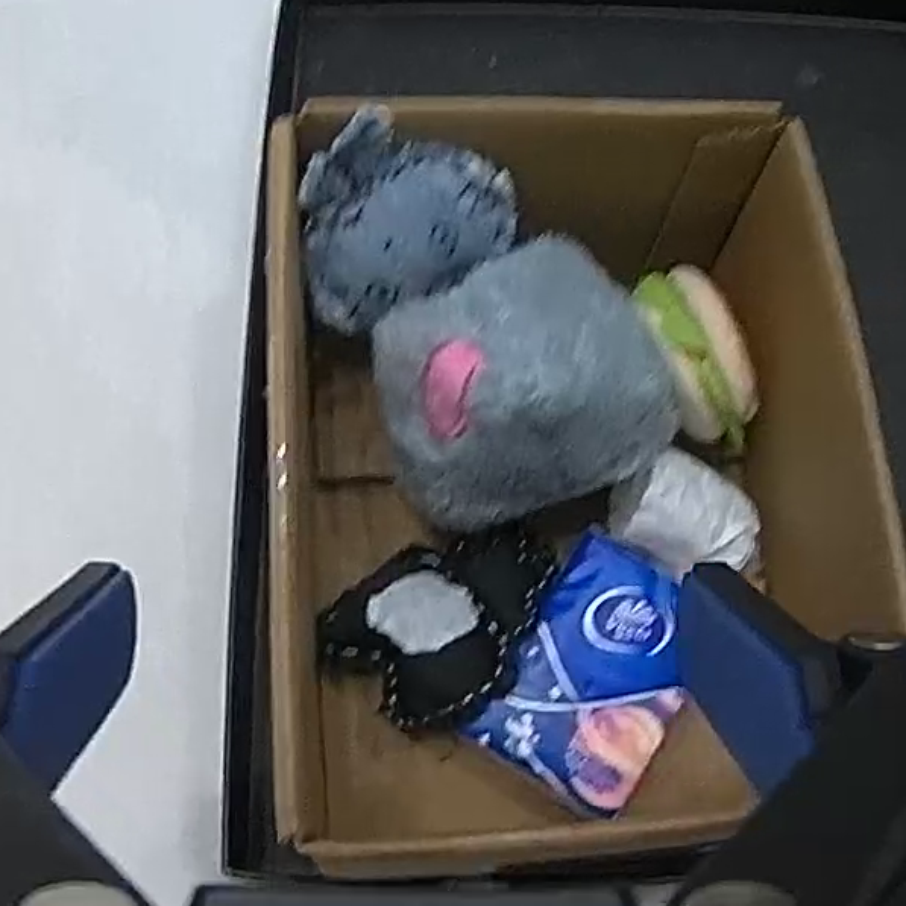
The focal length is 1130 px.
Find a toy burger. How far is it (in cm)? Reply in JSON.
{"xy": [706, 354], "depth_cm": 33.2}
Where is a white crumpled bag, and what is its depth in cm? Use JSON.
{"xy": [689, 506], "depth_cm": 32.0}
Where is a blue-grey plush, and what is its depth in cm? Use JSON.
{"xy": [402, 219], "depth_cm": 33.0}
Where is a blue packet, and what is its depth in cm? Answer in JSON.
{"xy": [583, 691], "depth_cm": 30.7}
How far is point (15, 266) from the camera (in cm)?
41.3
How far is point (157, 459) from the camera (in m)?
0.376
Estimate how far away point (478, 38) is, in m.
0.466
